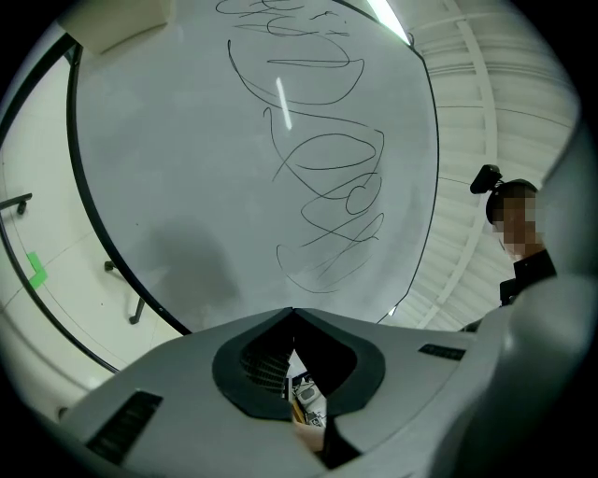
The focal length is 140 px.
If you measured straight from point (280, 234) to point (404, 303) with a ruler, what would you get?
=> 285.1cm
Looking at this photo, what's the depth of point (172, 189)?
=> 12.0cm
Please estimate how far point (251, 283) lies from point (390, 231).
=> 34.6cm
What depth would a depth sensor at the camera report for point (280, 234)?
=> 19.7cm
Which one is closer up, point (251, 283) or point (404, 303)?
=> point (251, 283)
How far into the scene is point (348, 244), counting from the camera?
=> 26.6cm
What's the depth of point (405, 128) in this frame?
=> 23.0cm
Point (390, 231) — depth?
=> 32.7cm
